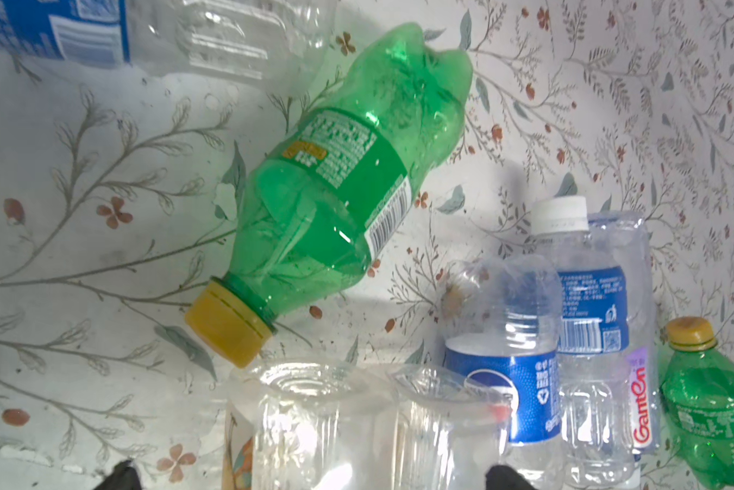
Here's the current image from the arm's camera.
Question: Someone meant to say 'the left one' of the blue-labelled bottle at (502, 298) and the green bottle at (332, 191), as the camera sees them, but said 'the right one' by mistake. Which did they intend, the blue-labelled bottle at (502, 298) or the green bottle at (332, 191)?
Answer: The green bottle.

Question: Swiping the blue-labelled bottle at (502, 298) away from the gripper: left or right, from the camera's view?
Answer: Right.

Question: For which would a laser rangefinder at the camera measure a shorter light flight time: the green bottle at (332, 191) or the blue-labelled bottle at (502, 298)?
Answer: The green bottle.

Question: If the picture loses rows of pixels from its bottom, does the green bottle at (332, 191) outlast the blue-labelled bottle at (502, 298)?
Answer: Yes.

